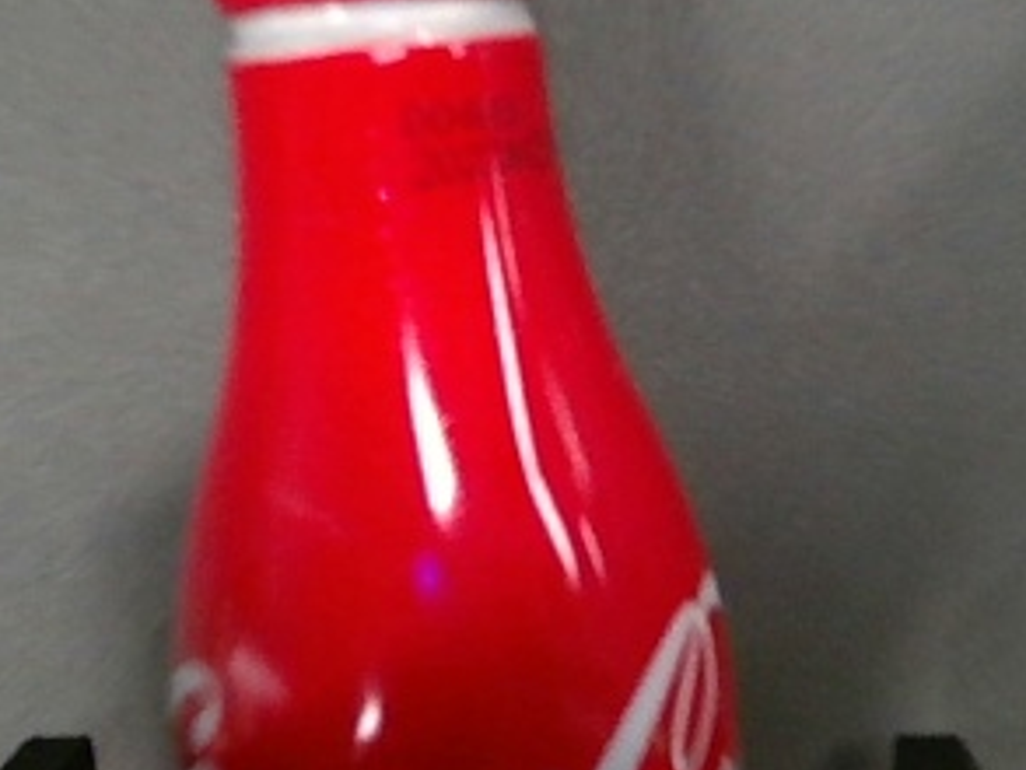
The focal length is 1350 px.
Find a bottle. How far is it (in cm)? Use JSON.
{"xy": [453, 698], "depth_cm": 11.4}
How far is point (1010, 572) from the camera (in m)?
0.156
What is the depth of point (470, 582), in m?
0.115
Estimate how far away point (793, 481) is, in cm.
15.4
